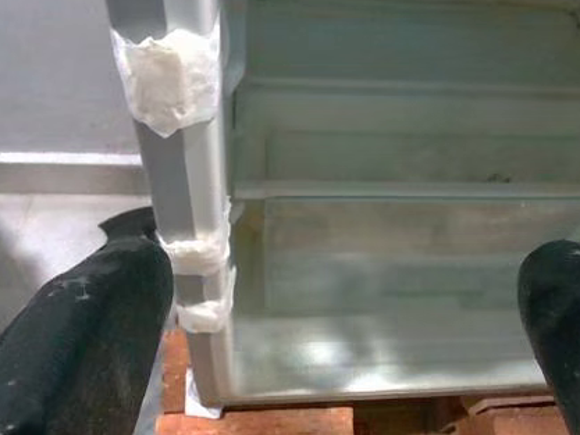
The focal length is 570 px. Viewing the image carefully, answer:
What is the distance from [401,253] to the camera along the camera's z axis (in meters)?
0.498

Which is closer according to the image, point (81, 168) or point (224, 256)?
point (224, 256)

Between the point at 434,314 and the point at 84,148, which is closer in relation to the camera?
the point at 434,314

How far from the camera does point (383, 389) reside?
1.802ft

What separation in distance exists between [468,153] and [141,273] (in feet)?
1.541

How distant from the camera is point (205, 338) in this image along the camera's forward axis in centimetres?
39.8

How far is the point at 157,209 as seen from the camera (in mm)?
264

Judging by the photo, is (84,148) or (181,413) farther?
(84,148)

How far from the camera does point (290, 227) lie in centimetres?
44.6

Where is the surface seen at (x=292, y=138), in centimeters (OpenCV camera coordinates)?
(0.3, -7.0, 50.3)

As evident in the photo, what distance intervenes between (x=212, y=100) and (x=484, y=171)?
1.203 feet

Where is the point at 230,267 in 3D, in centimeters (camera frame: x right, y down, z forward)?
(-3.5, 3.0, 33.3)

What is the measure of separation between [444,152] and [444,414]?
1.307ft

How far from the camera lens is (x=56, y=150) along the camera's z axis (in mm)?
856

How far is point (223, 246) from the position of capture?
0.989ft

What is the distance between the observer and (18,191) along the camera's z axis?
0.908 meters

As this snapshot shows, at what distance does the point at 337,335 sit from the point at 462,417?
0.725 feet

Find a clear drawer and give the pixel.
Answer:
(448, 256)
